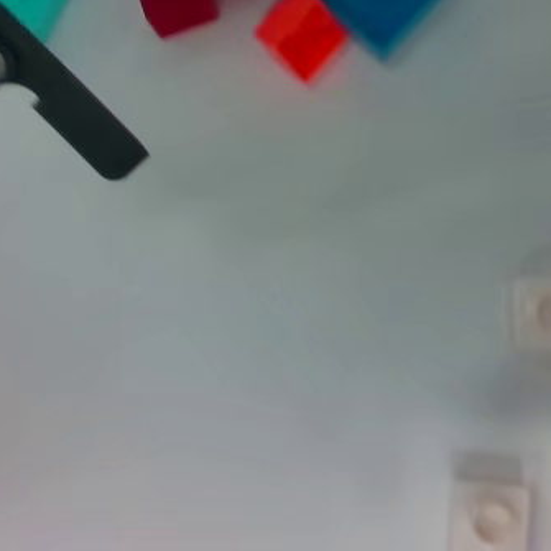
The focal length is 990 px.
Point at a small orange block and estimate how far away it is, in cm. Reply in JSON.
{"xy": [300, 32], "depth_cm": 23.1}
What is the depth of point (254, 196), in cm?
23.8
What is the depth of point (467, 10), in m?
0.240
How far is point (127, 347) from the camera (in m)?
0.235
